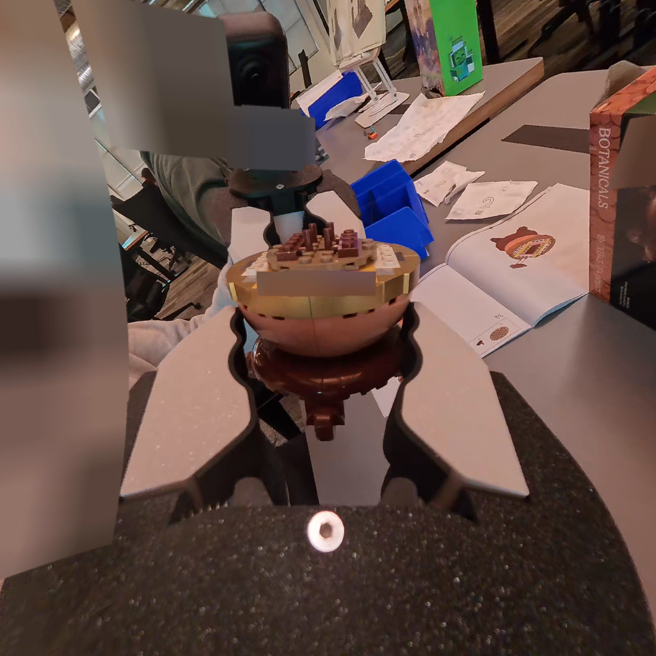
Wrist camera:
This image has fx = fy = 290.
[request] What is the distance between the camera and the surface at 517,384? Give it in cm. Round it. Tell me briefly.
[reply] The surface at 517,384 lies at roughly 30 centimetres from the camera.
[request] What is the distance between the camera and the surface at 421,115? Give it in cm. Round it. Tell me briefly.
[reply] The surface at 421,115 lies at roughly 74 centimetres from the camera.
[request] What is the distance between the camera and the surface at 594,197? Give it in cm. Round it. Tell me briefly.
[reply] The surface at 594,197 lies at roughly 24 centimetres from the camera.
